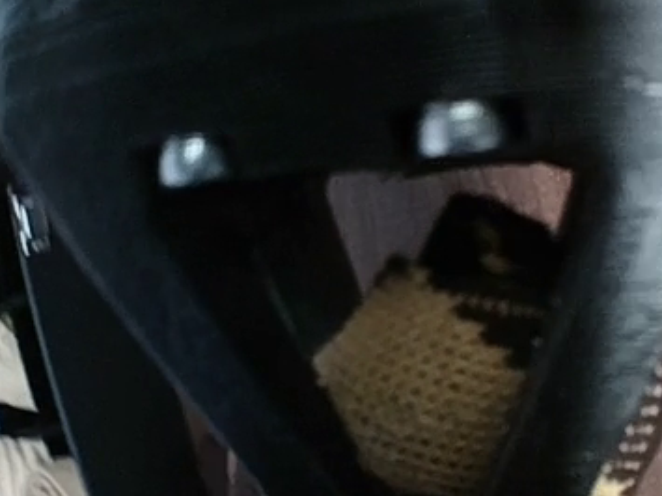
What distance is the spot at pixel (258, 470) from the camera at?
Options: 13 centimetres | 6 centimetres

6 centimetres

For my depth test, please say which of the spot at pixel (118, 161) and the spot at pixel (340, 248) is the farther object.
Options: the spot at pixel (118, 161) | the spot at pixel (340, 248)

the spot at pixel (340, 248)

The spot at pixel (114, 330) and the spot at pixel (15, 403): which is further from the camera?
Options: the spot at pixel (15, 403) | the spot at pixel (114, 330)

the spot at pixel (15, 403)

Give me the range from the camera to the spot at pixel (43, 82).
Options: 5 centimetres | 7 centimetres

5 centimetres

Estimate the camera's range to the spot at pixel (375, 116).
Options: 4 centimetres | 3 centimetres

4 centimetres

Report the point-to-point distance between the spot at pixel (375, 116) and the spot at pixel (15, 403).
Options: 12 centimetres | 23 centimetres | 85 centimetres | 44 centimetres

44 centimetres

